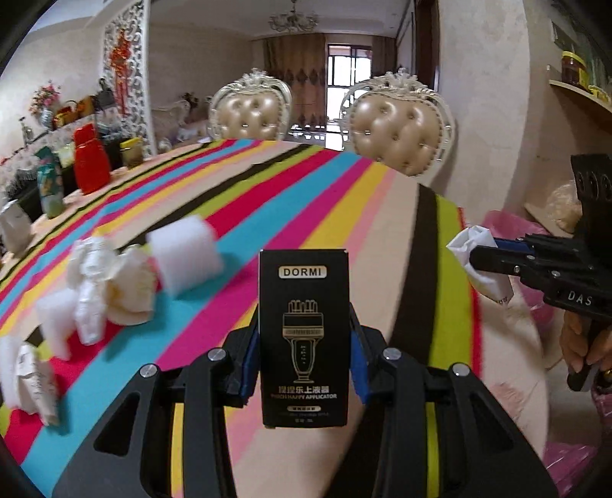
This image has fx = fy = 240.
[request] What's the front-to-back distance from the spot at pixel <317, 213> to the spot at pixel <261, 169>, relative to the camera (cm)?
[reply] 17.6 centimetres
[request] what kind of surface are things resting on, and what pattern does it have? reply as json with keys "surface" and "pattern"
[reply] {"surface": "table", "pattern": "multicolored stripes"}
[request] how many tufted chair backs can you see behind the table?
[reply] two chair backs
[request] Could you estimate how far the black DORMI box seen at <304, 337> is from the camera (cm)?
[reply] 9.1 centimetres
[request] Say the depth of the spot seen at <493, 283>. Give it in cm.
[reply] 13.7 centimetres
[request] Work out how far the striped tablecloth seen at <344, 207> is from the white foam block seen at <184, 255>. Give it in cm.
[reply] 25.8 centimetres
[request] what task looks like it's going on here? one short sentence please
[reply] someone seems to be using grippers to pick up a small box and bits of white packing material, maybe to pack or tidy up.
